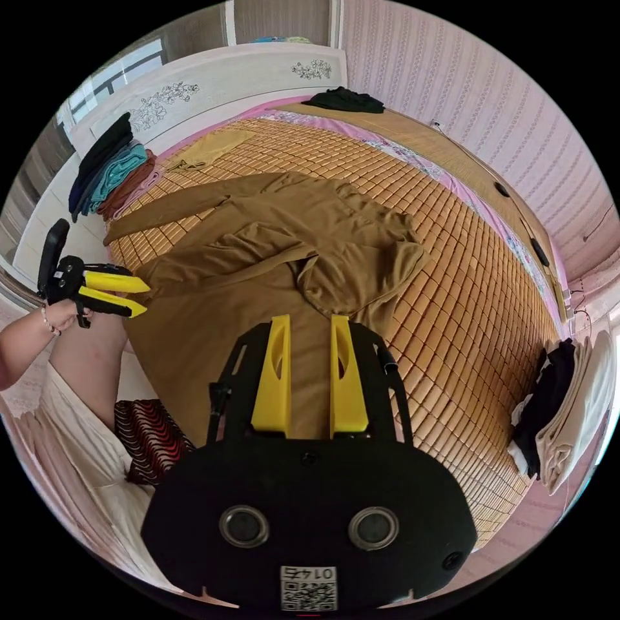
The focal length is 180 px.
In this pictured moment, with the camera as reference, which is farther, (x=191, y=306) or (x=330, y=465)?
(x=191, y=306)

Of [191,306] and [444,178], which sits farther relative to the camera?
[444,178]

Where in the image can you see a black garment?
(343,98)

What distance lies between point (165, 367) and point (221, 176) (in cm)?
43.5

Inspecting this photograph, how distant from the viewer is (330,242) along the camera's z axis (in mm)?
272

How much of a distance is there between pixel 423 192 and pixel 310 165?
282mm

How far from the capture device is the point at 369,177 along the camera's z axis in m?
0.336

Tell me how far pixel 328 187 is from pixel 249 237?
0.196 meters

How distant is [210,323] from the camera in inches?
8.93

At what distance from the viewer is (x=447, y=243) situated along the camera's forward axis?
0.944 feet

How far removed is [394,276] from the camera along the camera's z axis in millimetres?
259

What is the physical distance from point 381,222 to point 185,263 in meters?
0.355

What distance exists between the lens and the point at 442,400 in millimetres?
206

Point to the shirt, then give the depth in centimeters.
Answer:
(271, 259), 25.2 centimeters

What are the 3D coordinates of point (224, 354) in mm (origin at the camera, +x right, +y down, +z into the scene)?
(-112, 48, 216)

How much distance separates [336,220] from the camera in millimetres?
288

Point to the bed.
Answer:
(213,158)

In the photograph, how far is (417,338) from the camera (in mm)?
232

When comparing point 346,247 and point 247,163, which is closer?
point 346,247

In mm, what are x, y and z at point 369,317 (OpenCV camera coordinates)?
(80, 0, 239)
